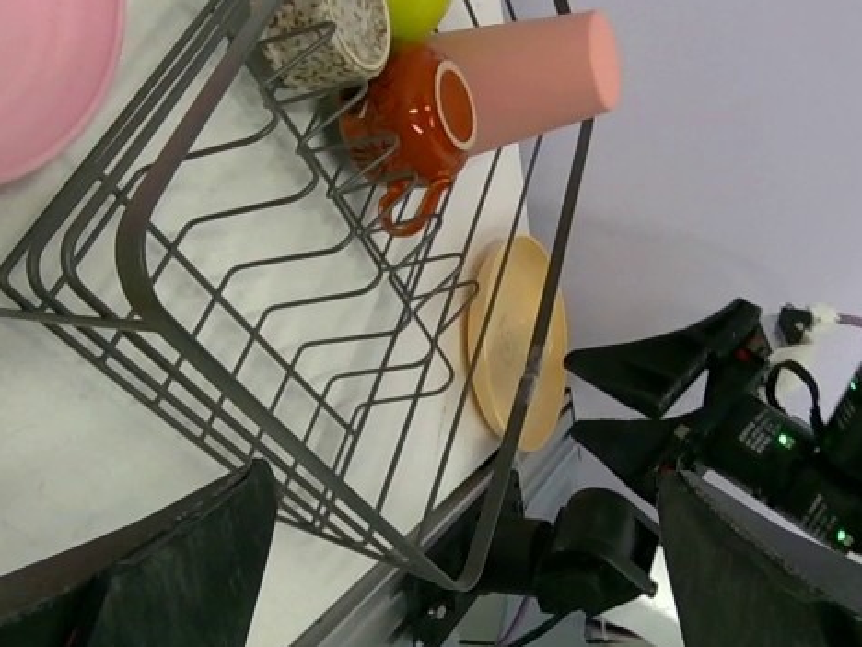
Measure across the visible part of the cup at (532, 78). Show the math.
Actual size ≈ 6.7 cm
Edge pixels: (515, 22), (548, 130)
Apparent size = √((548 - 515)² + (130 - 22)²) = 113 px
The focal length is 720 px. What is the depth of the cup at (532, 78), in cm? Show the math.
Depth = focal length × actual size / apparent size = 720 × 6.7 / 113 = 42.7 cm
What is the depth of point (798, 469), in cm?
43.9
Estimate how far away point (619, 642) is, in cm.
89.9
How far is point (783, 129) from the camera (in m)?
0.665
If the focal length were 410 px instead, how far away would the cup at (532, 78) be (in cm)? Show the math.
Depth = focal length × actual size / apparent size = 410 × 6.7 / 113 = 24.3 cm
